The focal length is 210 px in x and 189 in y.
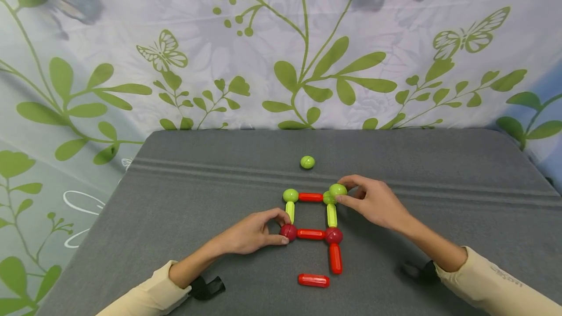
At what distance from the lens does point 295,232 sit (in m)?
0.39

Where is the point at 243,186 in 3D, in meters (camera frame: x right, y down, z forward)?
(-0.080, 0.075, 0.495)

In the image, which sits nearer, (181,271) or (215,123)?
(181,271)

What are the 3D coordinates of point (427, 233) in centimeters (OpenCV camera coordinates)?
(21.7, 11.9, 29.7)

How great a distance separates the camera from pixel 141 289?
29.2 cm

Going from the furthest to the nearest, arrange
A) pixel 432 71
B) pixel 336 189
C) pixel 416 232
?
pixel 432 71
pixel 336 189
pixel 416 232

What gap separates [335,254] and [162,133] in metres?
0.59

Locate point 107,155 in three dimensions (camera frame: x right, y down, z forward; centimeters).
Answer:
(-49.9, -1.0, 60.5)

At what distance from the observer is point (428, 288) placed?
0.33 meters

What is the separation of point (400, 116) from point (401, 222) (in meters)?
0.37

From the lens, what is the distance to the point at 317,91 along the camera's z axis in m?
0.50

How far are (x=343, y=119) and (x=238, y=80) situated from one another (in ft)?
0.99

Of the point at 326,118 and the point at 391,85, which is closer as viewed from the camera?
the point at 391,85

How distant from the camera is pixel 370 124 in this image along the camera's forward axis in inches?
22.67

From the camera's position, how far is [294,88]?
49.8cm

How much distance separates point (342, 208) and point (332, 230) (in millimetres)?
64

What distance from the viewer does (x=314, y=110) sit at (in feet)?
1.82

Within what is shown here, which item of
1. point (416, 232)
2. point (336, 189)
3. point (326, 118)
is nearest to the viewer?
point (416, 232)

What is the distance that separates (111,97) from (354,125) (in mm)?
675

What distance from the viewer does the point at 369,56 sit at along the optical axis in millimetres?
419

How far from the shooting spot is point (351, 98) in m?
0.51

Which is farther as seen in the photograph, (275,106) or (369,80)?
(275,106)

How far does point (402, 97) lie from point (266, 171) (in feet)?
1.27
